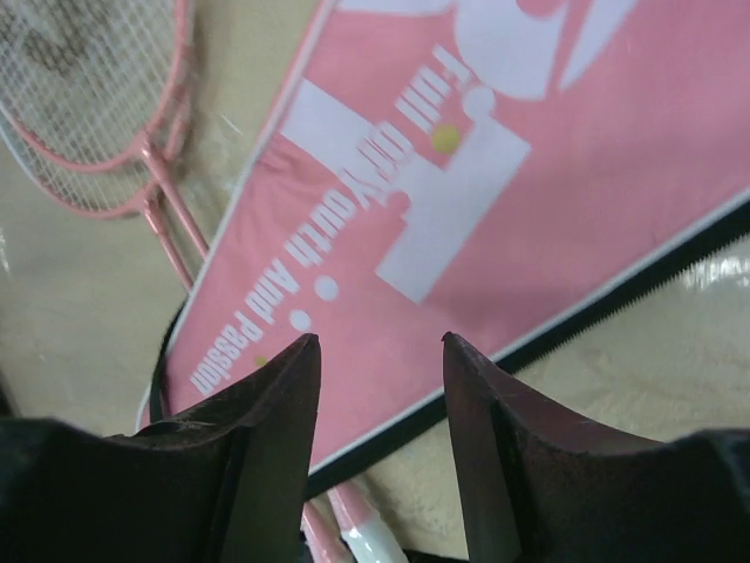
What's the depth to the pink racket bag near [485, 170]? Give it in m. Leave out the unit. 0.188
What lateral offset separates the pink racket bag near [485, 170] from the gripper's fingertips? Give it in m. right 0.043
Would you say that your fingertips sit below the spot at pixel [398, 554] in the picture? no
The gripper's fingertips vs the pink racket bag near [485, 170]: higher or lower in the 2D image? lower
